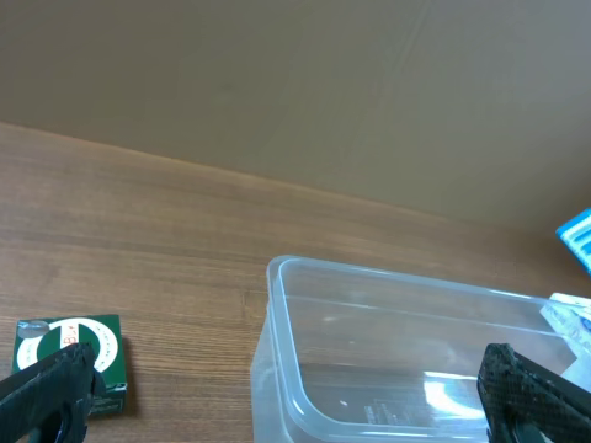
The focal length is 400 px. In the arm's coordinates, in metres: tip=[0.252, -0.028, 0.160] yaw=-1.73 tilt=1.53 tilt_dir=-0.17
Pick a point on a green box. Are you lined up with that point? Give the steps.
Green box: pixel (94, 330)
Where the gripper would land if lowered straight down: below the image
Gap right in the image ~ -0.090 m
Gap up in the image ~ 0.130 m
Image right, in the arm's axes = (cos(yaw), sin(yaw)) = (cos(-1.73), sin(-1.73)) = (-0.159, -0.987)
Image up, in the arm's axes = (-sin(yaw), cos(yaw)) = (0.987, -0.159)
Move = gap right * image right + gap up * image up = -0.090 * (-0.159, -0.987) + 0.130 * (0.987, -0.159) = (0.143, 0.068) m
Goal = tip + move = (0.252, -0.028) + (0.143, 0.068) = (0.395, 0.040) m
Length of the move = sqrt(0.143**2 + 0.068**2) = 0.158 m
Lined up (within 0.02 m)? 0.158 >= 0.02, so no
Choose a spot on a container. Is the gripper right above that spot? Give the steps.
Container: pixel (376, 337)
Where the gripper would land if lowered straight down: below the image
Gap right in the image ~ 0.121 m
Gap up in the image ~ 0.180 m
Image right, in the arm's axes = (cos(yaw), sin(yaw)) = (cos(-1.73), sin(-1.73)) = (-0.159, -0.987)
Image up, in the arm's axes = (-sin(yaw), cos(yaw)) = (0.987, -0.159)
Move = gap right * image right + gap up * image up = 0.121 * (-0.159, -0.987) + 0.180 * (0.987, -0.159) = (0.158, -0.148) m
Goal = tip + move = (0.252, -0.028) + (0.158, -0.148) = (0.410, -0.176) m
Length of the move = sqrt(0.158**2 + (-0.148)**2) = 0.216 m
Lined up (within 0.02 m)? 0.216 >= 0.02, so no
